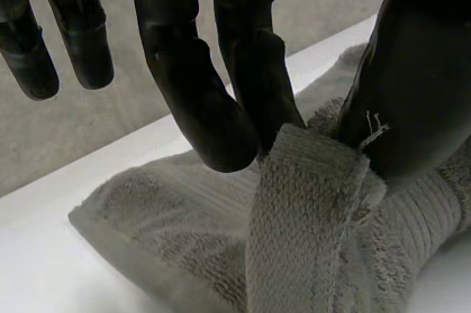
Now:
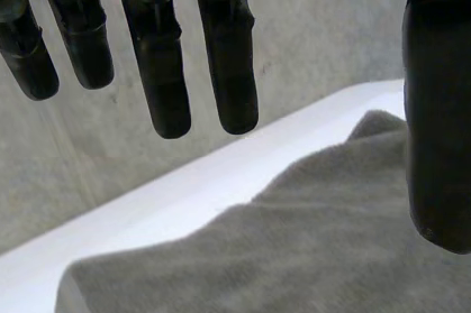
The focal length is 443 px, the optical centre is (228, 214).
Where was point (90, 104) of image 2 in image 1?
[124, 15]
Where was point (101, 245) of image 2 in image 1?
[134, 164]
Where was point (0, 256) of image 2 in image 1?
[35, 180]
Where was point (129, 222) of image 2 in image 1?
[165, 142]
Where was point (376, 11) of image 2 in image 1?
out of view
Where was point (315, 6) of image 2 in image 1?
out of view
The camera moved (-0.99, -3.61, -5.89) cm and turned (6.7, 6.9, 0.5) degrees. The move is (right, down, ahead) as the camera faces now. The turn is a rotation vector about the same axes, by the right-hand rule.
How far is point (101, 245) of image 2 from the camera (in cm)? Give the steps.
In image 1: (134, 164)
Lens distortion: small
With the camera's turn undone = (134, 164) rotated by (-6.7, -6.9, -0.5) degrees = (77, 216)
Parallax in y = 216 - 245 = -29 px
Pixels from centre = 216 - 214 = 2 px
Depth = (focal length * move down - pixels from centre * move ahead) / parallax = (443 * (-3.61) - 2 * (-5.89)) / (-29) = (-1599.23 - (-11.78)) / (-29) = -1587.45 / (-29) = 54.7 cm
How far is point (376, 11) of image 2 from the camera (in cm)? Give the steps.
In image 1: out of view, so can't triangulate
Estimated depth ~ 102.4 cm
